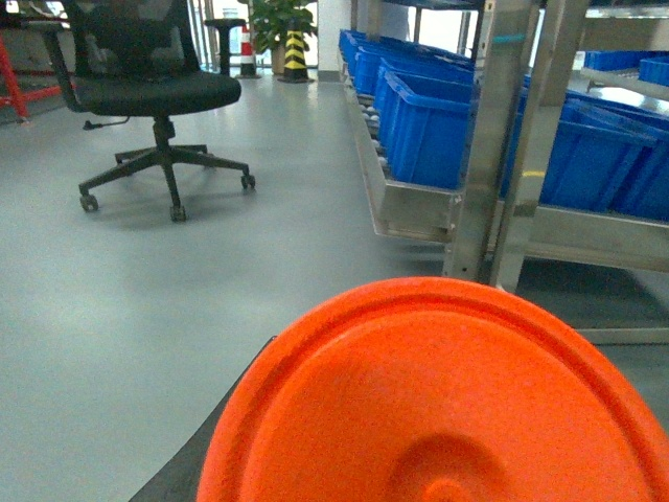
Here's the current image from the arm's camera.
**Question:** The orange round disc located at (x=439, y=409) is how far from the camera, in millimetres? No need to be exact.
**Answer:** Somewhere near 86 mm.

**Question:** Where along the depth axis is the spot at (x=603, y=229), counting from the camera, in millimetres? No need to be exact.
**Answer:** Maybe 831 mm.

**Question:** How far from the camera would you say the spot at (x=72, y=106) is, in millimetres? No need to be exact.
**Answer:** 1435 mm or so.

